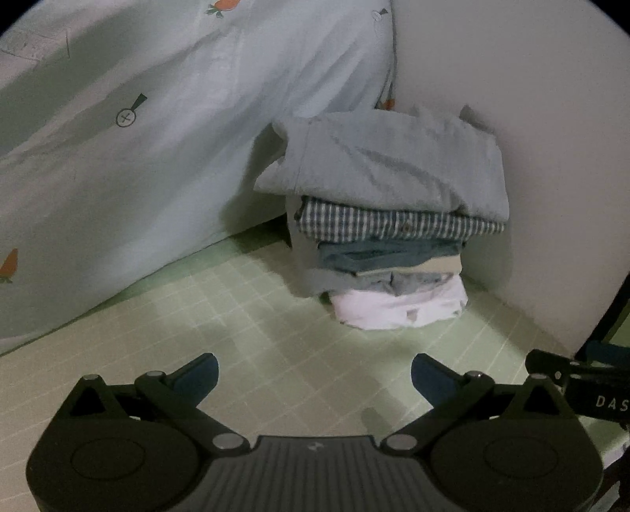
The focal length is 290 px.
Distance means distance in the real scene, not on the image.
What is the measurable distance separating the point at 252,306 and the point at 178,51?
1.257 feet

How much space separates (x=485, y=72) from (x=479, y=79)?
0.019 metres

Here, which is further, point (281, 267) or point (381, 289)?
point (281, 267)

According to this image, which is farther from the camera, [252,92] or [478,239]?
[478,239]

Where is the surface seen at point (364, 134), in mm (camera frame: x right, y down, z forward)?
(64, -185, 341)

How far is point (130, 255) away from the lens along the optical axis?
0.354m

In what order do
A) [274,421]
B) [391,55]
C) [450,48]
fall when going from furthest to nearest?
[391,55]
[450,48]
[274,421]

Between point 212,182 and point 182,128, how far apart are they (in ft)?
0.339

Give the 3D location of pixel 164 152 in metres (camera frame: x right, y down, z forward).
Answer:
(-0.203, -0.169, 0.329)

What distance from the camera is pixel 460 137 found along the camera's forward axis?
13.18 inches

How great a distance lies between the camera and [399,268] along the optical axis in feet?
1.266

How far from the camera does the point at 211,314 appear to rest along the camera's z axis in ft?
1.285

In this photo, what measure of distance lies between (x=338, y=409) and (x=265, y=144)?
401mm

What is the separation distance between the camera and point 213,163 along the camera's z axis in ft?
1.297

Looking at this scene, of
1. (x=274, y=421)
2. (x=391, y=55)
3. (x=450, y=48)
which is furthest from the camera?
(x=391, y=55)

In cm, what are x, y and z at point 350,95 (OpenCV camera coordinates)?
(6.6, -33.8, 46.3)

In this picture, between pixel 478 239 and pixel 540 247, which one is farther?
pixel 478 239

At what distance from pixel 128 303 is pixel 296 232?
0.940 feet

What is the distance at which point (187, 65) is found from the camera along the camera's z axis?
11.27 inches

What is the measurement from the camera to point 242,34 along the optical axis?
0.301m

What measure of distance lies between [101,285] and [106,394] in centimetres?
37.2

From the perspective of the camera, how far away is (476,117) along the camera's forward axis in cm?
37.2

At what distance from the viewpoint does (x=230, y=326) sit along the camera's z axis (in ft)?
1.238
